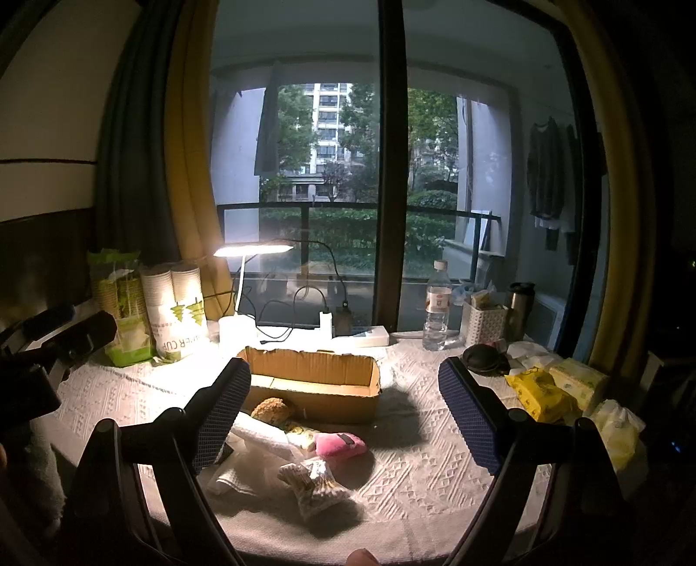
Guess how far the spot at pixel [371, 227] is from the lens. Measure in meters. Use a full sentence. The estimated depth of the spot at pixel [371, 227] from the camera is 0.782 meters.
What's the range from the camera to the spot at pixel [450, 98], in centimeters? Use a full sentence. The range from the camera to the spot at pixel [450, 98] is 79.4 centimeters.
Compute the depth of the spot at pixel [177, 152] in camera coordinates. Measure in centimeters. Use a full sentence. From where the picture was taken, the spot at pixel [177, 152] is about 52.3 centimeters away.
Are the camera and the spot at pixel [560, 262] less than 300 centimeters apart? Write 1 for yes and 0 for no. 1
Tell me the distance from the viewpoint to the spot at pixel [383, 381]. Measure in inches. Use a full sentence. From where the picture was taken, the spot at pixel [383, 381] is about 20.4 inches away.
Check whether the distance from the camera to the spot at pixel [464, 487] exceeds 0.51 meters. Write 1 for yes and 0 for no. 0
